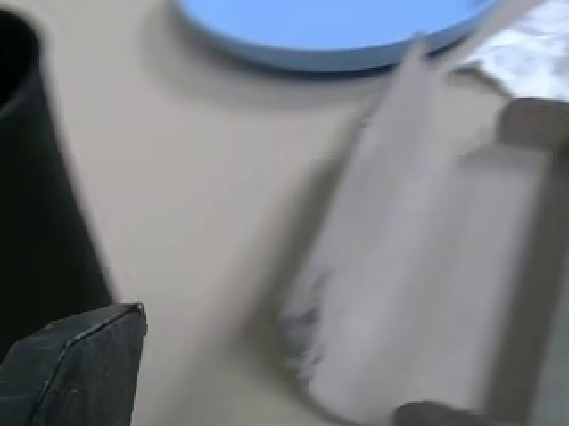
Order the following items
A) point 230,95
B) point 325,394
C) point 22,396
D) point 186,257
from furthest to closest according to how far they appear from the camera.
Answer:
point 230,95 → point 186,257 → point 325,394 → point 22,396

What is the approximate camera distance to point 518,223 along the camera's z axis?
0.852 ft

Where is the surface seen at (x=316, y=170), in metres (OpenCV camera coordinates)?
(0.013, -0.017, 0.291)

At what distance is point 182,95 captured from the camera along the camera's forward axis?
0.336m

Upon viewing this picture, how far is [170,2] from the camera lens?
0.407 m

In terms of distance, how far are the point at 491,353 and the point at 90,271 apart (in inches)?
4.93

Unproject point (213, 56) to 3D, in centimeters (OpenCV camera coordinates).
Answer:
(-3.5, -7.8, 35.9)

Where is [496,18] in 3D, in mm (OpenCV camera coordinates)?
(108, -99, 359)

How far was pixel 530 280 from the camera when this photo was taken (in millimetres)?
241

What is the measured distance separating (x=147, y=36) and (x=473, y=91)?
17.2cm

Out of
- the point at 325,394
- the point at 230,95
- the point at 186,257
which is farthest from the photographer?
the point at 230,95

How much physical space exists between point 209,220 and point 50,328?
190mm

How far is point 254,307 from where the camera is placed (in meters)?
0.245

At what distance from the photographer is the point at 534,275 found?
0.242m

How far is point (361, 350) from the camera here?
227 mm

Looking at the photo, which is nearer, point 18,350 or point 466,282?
point 18,350

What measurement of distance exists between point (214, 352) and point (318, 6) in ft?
0.751

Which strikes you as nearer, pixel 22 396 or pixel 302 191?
pixel 22 396

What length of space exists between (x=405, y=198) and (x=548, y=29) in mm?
139

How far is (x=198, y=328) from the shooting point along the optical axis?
0.240m

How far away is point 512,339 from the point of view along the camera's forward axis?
8.78 inches

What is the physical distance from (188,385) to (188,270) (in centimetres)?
4.8

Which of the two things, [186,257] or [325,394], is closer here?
[325,394]
